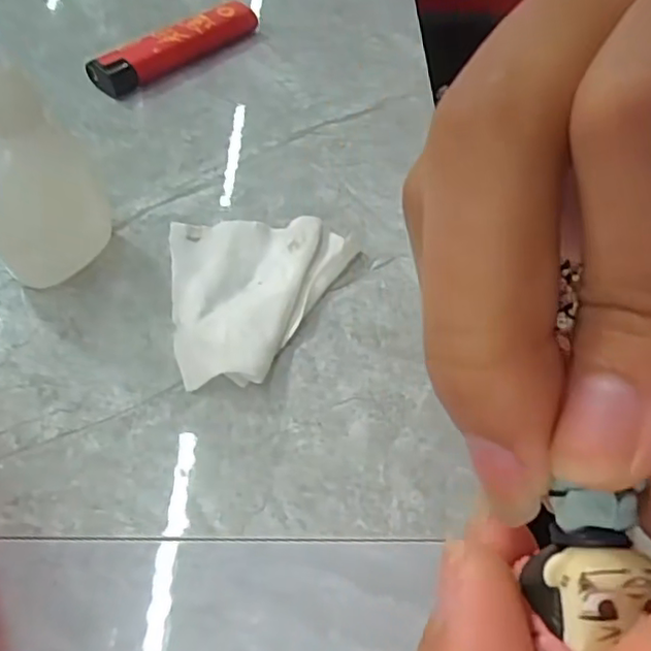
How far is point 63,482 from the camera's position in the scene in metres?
0.158

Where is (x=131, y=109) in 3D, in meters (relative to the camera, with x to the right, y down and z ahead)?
(-0.076, -0.084, 0.251)

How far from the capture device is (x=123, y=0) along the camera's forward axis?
0.306 metres

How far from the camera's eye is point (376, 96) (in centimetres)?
26.3

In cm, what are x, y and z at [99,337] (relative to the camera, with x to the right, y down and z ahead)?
(-6.5, 0.4, 18.5)

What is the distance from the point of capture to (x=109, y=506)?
155 millimetres

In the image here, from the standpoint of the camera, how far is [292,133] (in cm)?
24.6

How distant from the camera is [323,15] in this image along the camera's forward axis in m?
0.304

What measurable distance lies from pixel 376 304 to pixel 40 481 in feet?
0.337

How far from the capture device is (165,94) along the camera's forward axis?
259mm

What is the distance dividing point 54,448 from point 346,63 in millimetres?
199

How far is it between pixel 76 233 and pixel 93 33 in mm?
141

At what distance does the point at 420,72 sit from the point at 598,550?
24.4cm

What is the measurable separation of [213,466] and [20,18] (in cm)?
24.3

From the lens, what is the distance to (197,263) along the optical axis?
0.659 ft

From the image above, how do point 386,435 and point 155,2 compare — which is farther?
point 155,2

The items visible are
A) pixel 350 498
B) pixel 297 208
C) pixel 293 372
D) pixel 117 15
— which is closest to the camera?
pixel 350 498

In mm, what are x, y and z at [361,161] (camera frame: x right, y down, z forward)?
(13, -61, 237)

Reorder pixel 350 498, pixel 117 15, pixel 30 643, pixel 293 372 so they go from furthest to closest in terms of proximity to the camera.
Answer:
pixel 117 15 > pixel 293 372 > pixel 350 498 > pixel 30 643

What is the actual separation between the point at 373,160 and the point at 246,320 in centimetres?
9.2

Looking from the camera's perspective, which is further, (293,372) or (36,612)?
(293,372)

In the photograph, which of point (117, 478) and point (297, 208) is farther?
point (297, 208)

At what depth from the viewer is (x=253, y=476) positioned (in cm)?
16.1
